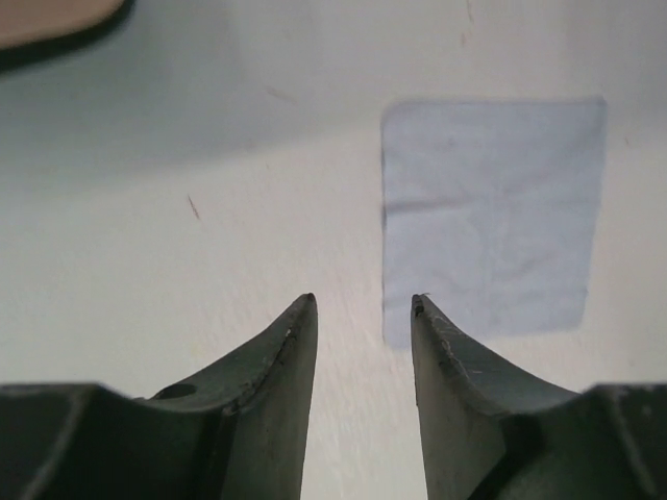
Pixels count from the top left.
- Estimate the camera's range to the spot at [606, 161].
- About 25.1 cm from the camera.
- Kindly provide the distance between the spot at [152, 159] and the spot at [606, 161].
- About 24.6 cm, straight-line.
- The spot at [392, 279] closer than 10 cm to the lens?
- No.
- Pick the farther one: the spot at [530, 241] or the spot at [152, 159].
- The spot at [530, 241], it's more distant.
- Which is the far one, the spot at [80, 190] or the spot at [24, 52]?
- Farther: the spot at [80, 190]
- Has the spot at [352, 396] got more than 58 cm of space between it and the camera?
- No.
